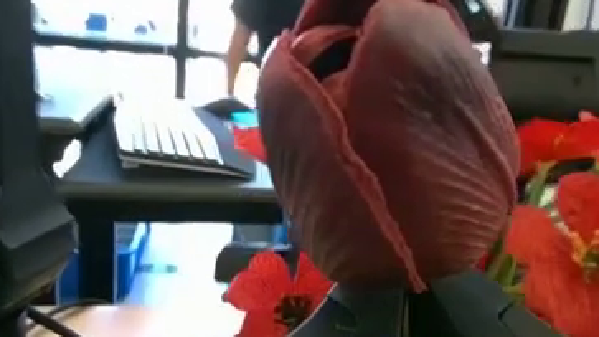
Q: Give a pixel on the dark red bud, and its distance along the optical axis in cm. It may not be in the frame, in which case answer absent.
A: (393, 141), 7.8 cm
Q: Is point (471, 12) further back in the scene than point (382, 235)? Answer yes or no.
A: yes
Q: How far is point (571, 98) to point (137, 137)?
A: 62.9 cm
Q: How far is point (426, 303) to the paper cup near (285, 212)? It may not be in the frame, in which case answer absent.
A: absent
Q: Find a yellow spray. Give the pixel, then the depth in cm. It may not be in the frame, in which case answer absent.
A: absent
